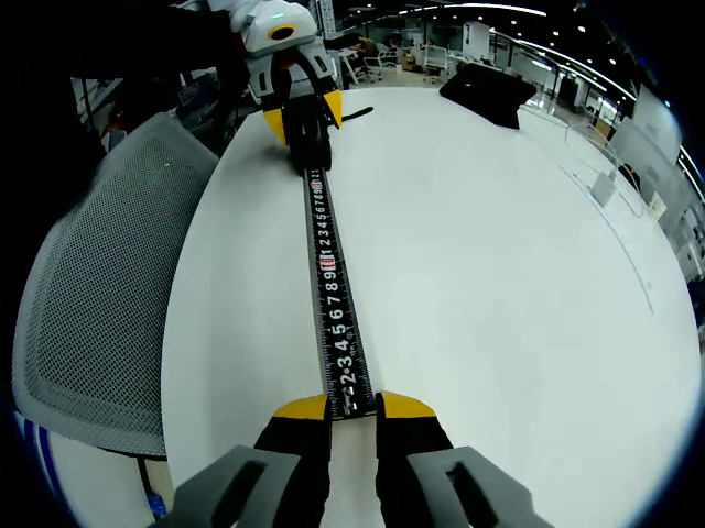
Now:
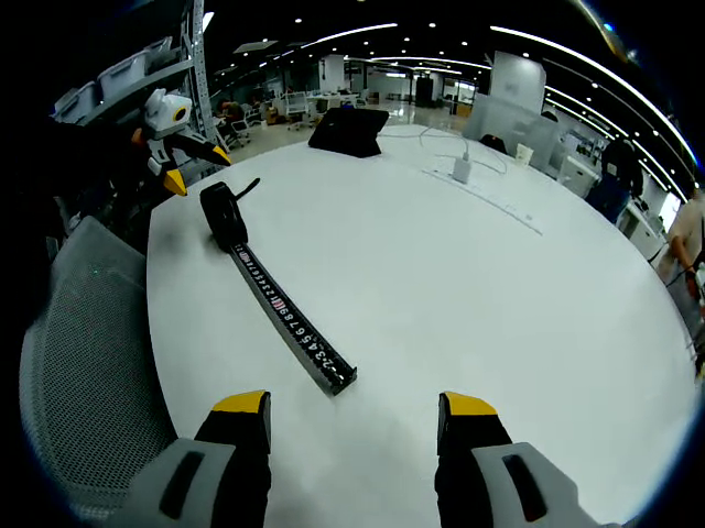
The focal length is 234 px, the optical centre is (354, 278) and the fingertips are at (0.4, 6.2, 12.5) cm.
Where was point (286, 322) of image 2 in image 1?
[325, 293]
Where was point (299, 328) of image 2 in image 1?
[336, 308]
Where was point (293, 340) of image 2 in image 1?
[321, 322]
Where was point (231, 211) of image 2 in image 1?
[316, 128]
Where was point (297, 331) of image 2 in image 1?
[333, 312]
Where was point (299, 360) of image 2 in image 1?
[318, 348]
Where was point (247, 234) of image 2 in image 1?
[331, 161]
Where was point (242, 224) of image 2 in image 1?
[327, 147]
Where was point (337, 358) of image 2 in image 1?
[363, 377]
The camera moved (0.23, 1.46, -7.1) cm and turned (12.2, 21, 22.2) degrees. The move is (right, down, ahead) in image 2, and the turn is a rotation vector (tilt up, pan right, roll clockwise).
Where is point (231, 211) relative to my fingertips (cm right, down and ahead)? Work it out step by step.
In image 1: (316, 128)
Lens distortion: too large to triangulate
Depth ≈ 27.1 cm
Right of the camera ≈ -16.2 cm
Down from the camera ≈ -8.9 cm
Offset = (right, down, depth) − fingertips = (-16.2, -8.9, 27.1) − (0.4, 6.2, 12.5) = (-16.6, -15.1, 14.6) cm
Between the fingers? no
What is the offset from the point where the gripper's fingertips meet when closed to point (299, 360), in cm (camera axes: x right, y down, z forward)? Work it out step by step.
In image 1: (318, 348)
Lens distortion: small
Corrected for the turn = (318, 348) rotated by (-12.2, -21, -22.2) degrees = (262, 448)
Disparity in y = 448 − 360 = 88 px
Pixels from centre = 448 − 278 = 170 px
Depth = (focal length × move down − pixels from centre × move ahead) / disparity = (234 × 1.46 − 170 × (-7.1)) / 88 = (341.64 − (-1207)) / 88 = 1548.64 / 88 = 17.6 cm
Right of the camera ≈ -4.4 cm
Down from the camera ≈ 6.5 cm
Offset = (right, down, depth) − fingertips = (-4.4, 6.5, 17.6) − (0.4, 6.2, 12.5) = (-4.8, 0.3, 5.1) cm
Between the fingers? no
